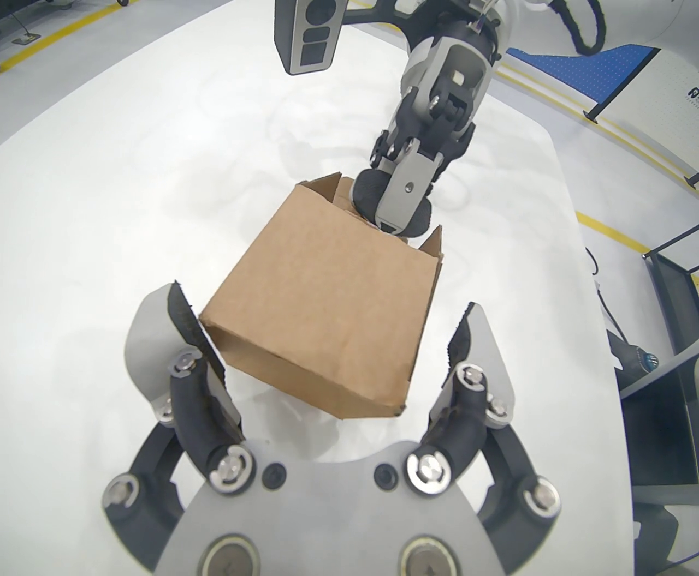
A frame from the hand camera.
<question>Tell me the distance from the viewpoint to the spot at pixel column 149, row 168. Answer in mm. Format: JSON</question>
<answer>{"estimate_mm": 202}</answer>
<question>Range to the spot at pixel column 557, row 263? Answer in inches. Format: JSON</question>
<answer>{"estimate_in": 11.4}</answer>
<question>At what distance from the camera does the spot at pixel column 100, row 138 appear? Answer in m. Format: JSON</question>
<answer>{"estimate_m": 0.204}</answer>
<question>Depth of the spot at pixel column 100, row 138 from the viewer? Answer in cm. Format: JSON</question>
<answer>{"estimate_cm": 20.3}</answer>
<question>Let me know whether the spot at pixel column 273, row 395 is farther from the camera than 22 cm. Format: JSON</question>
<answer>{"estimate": false}</answer>
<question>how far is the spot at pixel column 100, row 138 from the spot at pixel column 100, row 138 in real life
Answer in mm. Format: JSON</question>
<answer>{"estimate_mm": 1}</answer>
